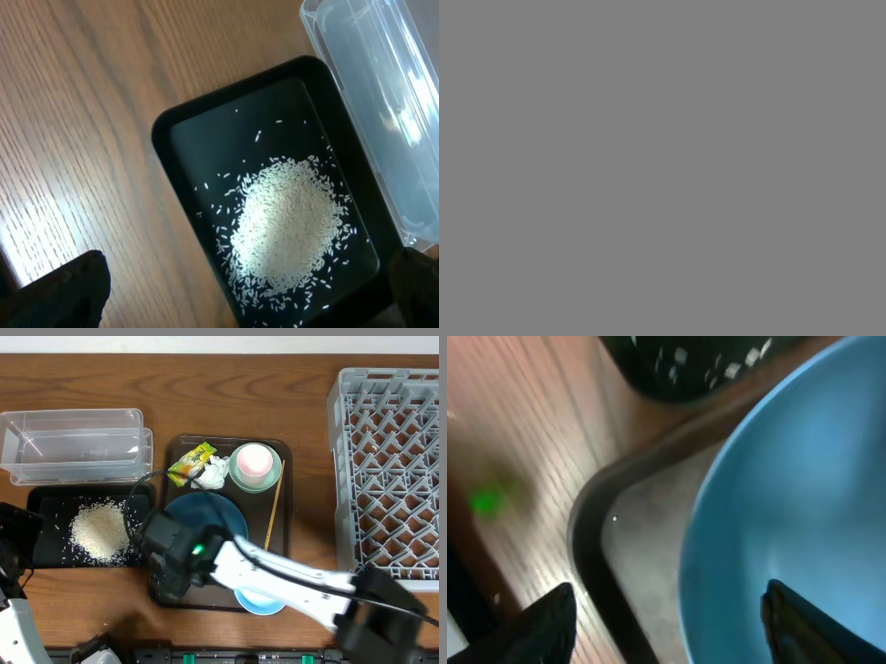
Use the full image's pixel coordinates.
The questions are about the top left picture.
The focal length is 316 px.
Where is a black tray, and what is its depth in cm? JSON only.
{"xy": [177, 134], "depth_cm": 30.5}
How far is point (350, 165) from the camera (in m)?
0.341
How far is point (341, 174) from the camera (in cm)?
35.1
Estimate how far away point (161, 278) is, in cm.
29.8
